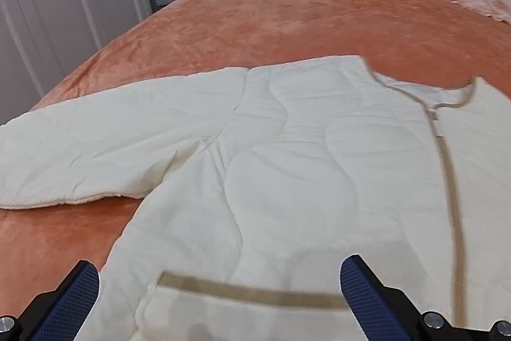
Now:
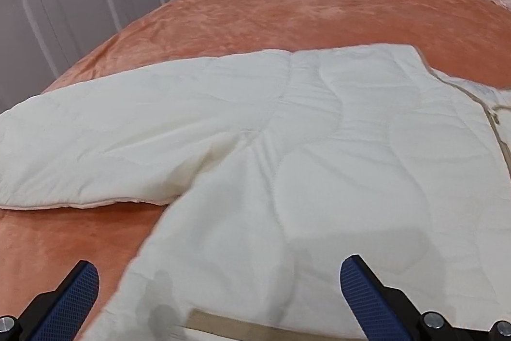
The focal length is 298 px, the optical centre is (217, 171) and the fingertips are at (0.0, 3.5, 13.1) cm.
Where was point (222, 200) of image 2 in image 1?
[184, 192]
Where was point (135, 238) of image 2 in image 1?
[119, 225]
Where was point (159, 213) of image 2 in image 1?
[136, 205]
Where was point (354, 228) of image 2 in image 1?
[288, 209]
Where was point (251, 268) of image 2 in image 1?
[208, 240]
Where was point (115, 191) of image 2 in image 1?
[103, 187]
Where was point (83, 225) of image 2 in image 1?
[77, 218]
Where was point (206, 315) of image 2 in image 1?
[174, 276]
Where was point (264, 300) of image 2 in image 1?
[218, 263]
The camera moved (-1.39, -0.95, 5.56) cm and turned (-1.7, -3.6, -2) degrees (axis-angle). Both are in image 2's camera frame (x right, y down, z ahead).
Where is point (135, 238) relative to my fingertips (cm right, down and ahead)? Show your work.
Same point in image 1: (119, 225)
Lens distortion: small
Corrected for the turn = (119, 225) rotated by (1.7, 3.6, 2) degrees = (138, 212)
Parallax in y = 212 - 238 = -26 px
Pixels from centre = 212 - 171 = 41 px
Depth = (focal length * move down - pixels from centre * move ahead) / parallax = (298 * (-0.95) - 41 * 5.56) / (-26) = (-283.1 - 227.96) / (-26) = -511.06 / (-26) = 19.7 cm
Right of the camera: about -5.6 cm
Down from the camera: about 4.6 cm
From the fingertips = (right, down, depth) - fingertips = (-5.6, 4.6, 19.7) - (0.0, 3.5, 13.1) = (-5.6, 1.1, 6.6) cm
Would closing now pinch that exact spot? no
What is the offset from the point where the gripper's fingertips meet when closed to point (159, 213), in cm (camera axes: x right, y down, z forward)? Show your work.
Same point in image 1: (136, 205)
Lens distortion: small
Corrected for the turn = (136, 205) rotated by (1.7, 3.6, 2) degrees = (155, 193)
Parallax in y = 193 - 213 = -20 px
Pixels from centre = 193 - 171 = 22 px
Depth = (focal length * move down - pixels from centre * move ahead) / parallax = (298 * (-0.95) - 22 * 5.56) / (-20) = (-283.1 - 122.32) / (-20) = -405.42 / (-20) = 20.3 cm
Right of the camera = (x - centre x) * depth / focal length = (159 - 217) * 20.3 / 298 = -4.0 cm
Down from the camera = (y - centre y) * depth / focal length = (213 - 171) * 20.3 / 298 = 2.9 cm
From the fingertips = (right, down, depth) - fingertips = (-4.0, 2.9, 20.3) - (0.0, 3.5, 13.1) = (-4.0, -0.6, 7.2) cm
Would closing now pinch that exact spot? no
